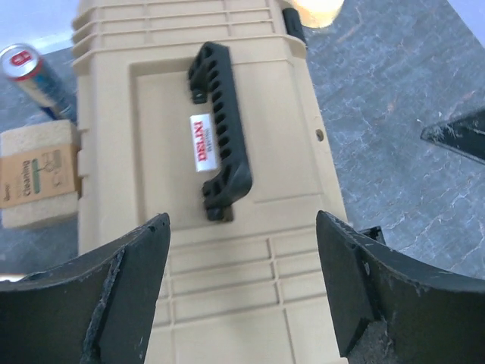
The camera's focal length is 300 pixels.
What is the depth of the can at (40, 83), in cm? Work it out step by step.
True size: about 4.5 cm
Edges: (29, 95), (54, 71)
Size in the image = sqrt((54 - 29)^2 + (95 - 71)^2) = 35 px
Depth = focal length * true size / size in the image = 300 * 4.5 / 35 = 38.6 cm
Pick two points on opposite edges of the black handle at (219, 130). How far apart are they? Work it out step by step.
True size: about 14.1 cm
Edges: (209, 42), (229, 207)
Size in the image = sqrt((229 - 209)^2 + (207 - 42)^2) = 166 px
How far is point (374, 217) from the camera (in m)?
0.487
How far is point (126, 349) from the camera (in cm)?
9.4
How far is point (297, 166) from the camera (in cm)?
26.7
